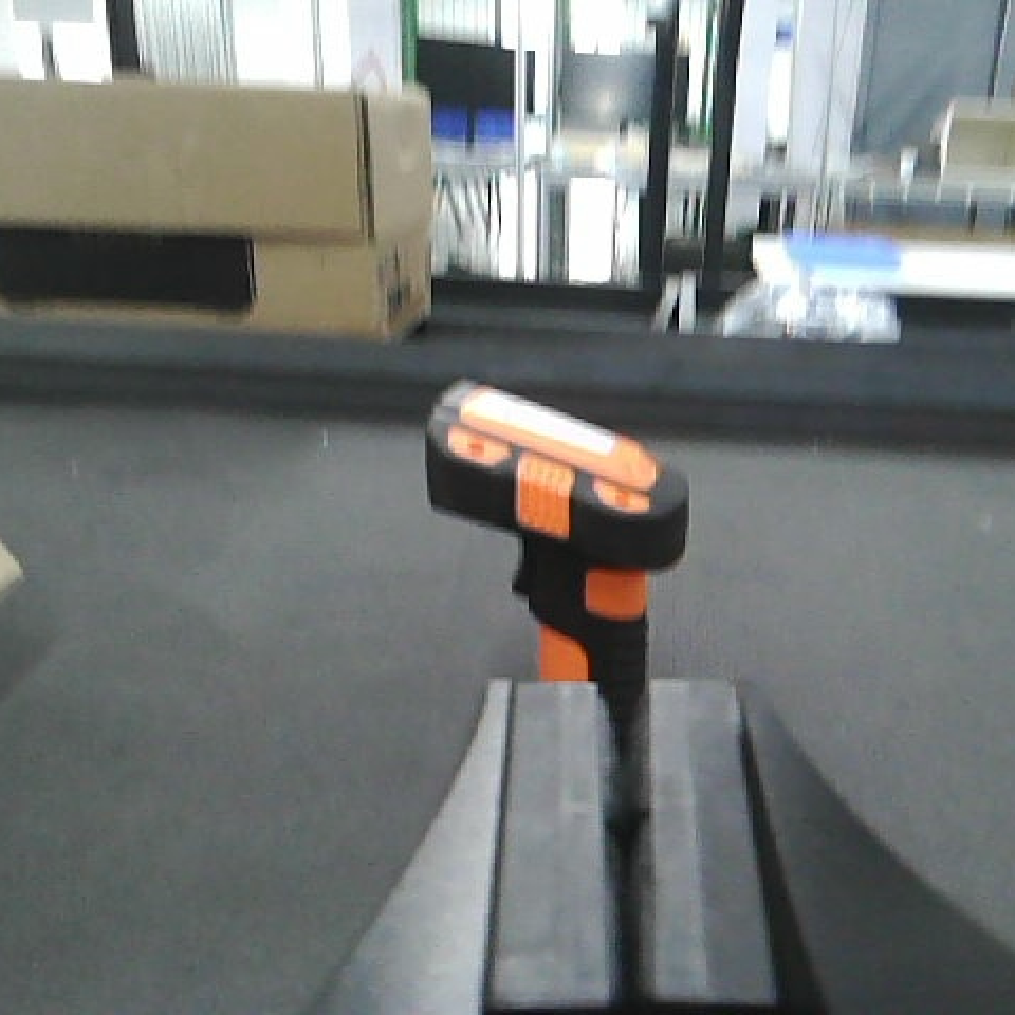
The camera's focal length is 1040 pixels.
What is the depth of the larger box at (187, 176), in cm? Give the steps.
Real size ≈ 12.8 cm
Edges: (186, 231), (190, 85)
Apparent size = √((190 − 186)² + (231 − 85)²) = 146 px
Distance = focal length × real size / apparent size = 1040 × 12.8 / 146 = 91.2 cm
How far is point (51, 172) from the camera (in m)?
0.953
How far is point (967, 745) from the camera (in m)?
0.522
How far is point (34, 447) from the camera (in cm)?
88.3
